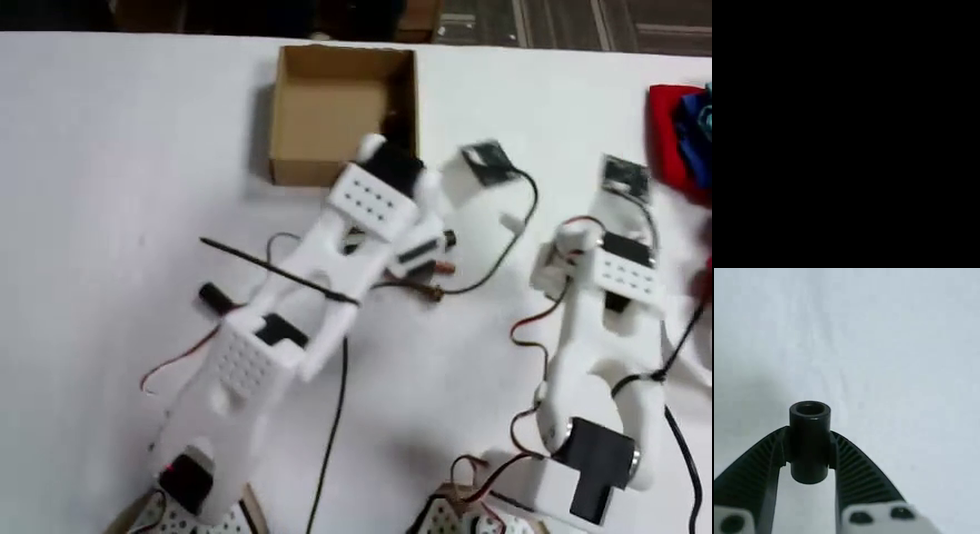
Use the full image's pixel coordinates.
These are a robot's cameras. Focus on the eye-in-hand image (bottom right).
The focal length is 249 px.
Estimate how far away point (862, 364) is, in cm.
15.9
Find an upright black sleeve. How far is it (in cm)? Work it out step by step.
Pixel: (810, 440)
Endpoints: (811, 401), (811, 484)
Size in the image = 484 - 401 = 83 px
Actual size ≈ 4.4 cm
Depth = focal length * actual size / size in the image = 249 * 4.4 / 83 = 13.2 cm
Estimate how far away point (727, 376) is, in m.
0.16
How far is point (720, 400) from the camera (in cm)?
16.6
